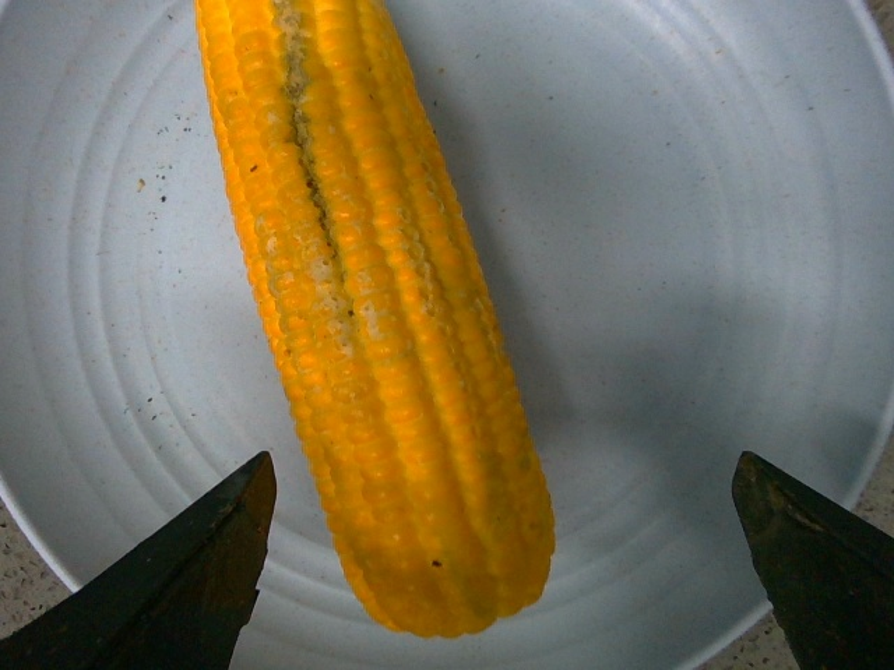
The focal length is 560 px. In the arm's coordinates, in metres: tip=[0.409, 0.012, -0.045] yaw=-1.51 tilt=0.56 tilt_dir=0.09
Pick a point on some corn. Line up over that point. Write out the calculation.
Corn: pixel (368, 279)
Going straight down, the gripper lands at: (491, 465)
Gap right in the image ≈ -0.023 m
Gap up in the image ≈ 0.032 m
Image right, in the arm's axes = (cos(yaw), sin(yaw)) = (cos(-1.51), sin(-1.51)) = (0.061, -0.998)
Image up, in the arm's axes = (-sin(yaw), cos(yaw)) = (0.998, 0.061)
Move = gap right × image right + gap up × image up = -0.023 × (0.061, -0.998) + 0.032 × (0.998, 0.061) = (0.031, 0.025) m
New position = tip + move = (0.409, 0.012) + (0.031, 0.025) = (0.440, 0.037) m
Distance to move = √(0.031² + 0.025²) = 0.040 m
Lined up before the move (within 0.02 m)? 0.040 ≥ 0.02, so no
